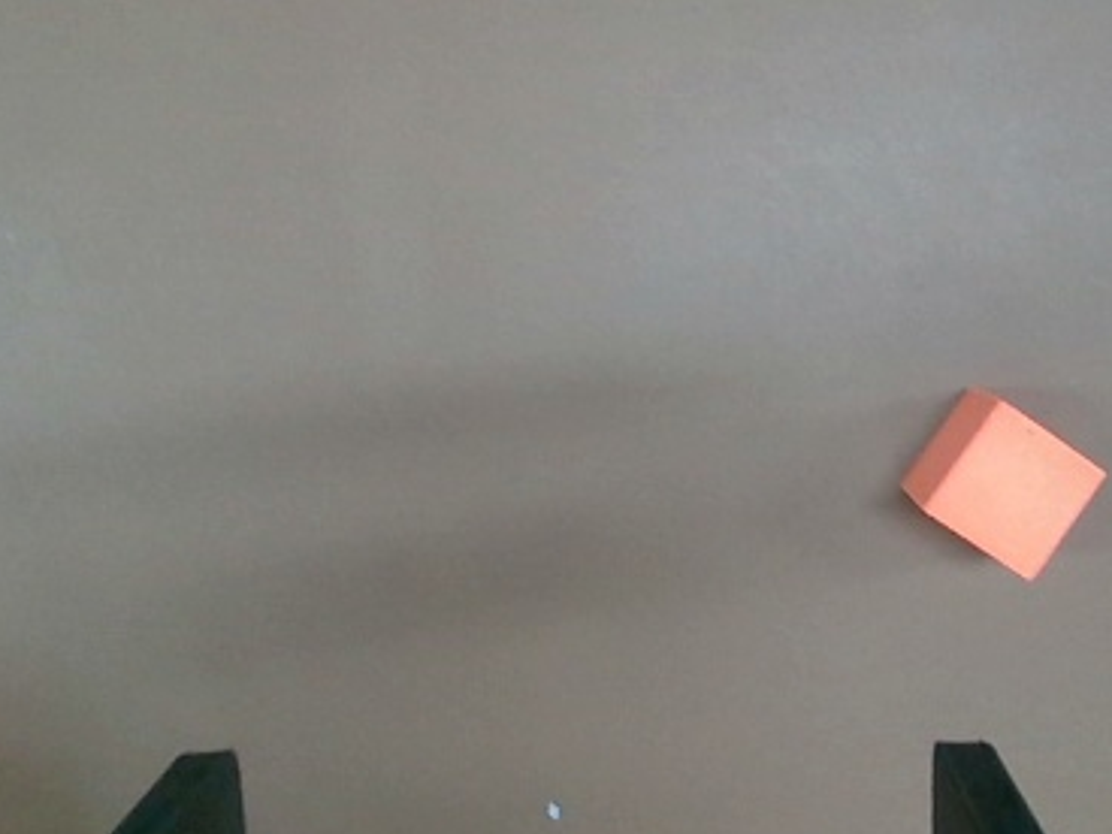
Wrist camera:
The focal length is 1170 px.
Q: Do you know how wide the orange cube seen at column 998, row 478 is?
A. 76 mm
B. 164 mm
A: A.
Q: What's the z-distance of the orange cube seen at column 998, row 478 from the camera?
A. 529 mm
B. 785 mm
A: A.
